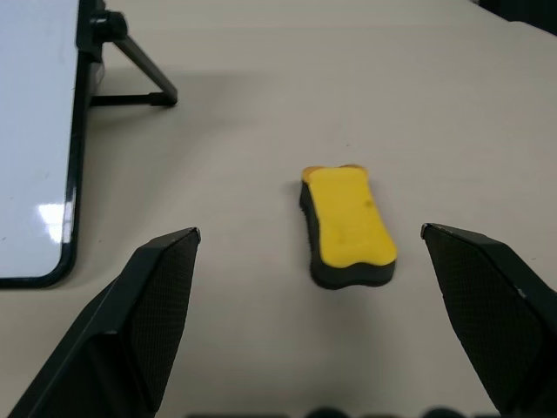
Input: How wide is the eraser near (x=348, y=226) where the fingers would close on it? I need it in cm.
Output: roughly 3.6 cm
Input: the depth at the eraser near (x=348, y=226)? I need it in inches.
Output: 6.3 in from the camera.
